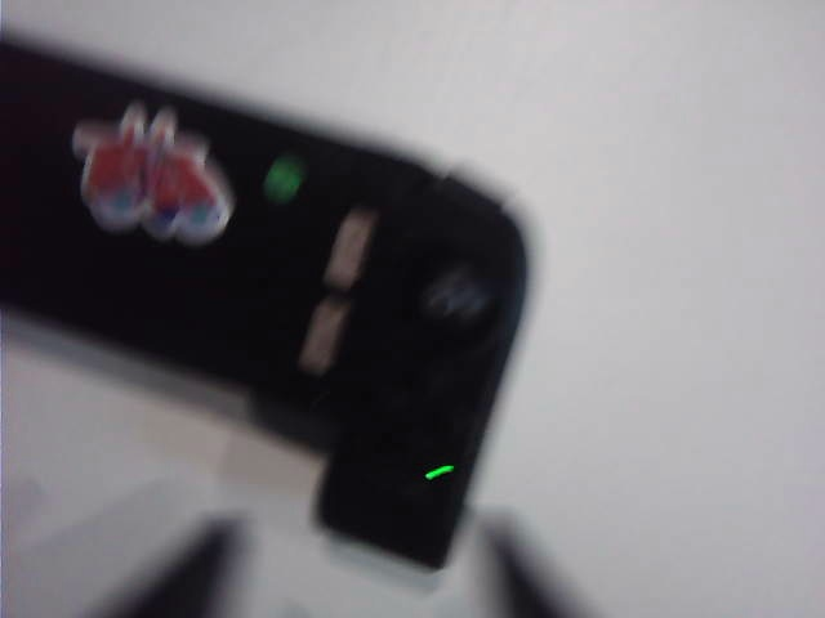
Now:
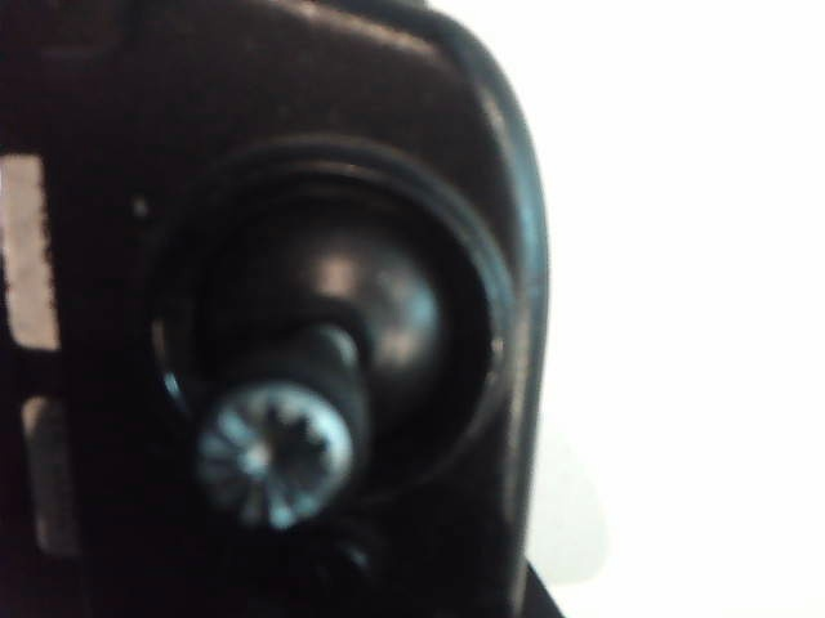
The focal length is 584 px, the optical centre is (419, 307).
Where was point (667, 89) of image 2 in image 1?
[662, 262]
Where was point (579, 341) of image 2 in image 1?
[602, 373]
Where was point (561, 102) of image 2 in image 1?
[613, 256]
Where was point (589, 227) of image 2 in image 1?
[617, 315]
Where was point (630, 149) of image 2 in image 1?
[642, 284]
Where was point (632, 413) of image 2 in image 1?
[622, 421]
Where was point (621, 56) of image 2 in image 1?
[643, 243]
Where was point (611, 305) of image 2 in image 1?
[621, 357]
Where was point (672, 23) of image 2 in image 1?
[667, 235]
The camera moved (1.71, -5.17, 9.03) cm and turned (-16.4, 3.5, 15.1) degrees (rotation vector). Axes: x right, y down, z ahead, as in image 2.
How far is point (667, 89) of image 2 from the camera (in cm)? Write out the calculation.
In image 1: (662, 262)
Lens distortion: small
Without the rotation = (662, 262) rotated by (16.4, -3.5, -15.1) degrees = (595, 27)
Shift in x = 595 - 667 = -72 px
Pixels from centre = 595 - 419 = 176 px
Depth = (focal length × move right - pixels from centre × move ahead) / shift = (584 × 1.71 - 176 × 9.03) / (-72) = (998.64 - 1589.28) / (-72) = -590.64 / (-72) = 8.2 cm
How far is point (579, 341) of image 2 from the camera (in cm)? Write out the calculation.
In image 1: (602, 373)
Lens distortion: small
Without the rotation = (602, 373) rotated by (16.4, -3.5, -15.1) degrees = (556, 161)
Shift in y = 161 - 341 = -180 px
Pixels from centre = 161 - 307 = -146 px
Depth = (focal length × move down - pixels from centre × move ahead) / shift = (584 × (-5.17) - (-146) × 9.03) / (-180) = (-3019.28 - (-1318.38)) / (-180) = -1700.9 / (-180) = 9.4 cm
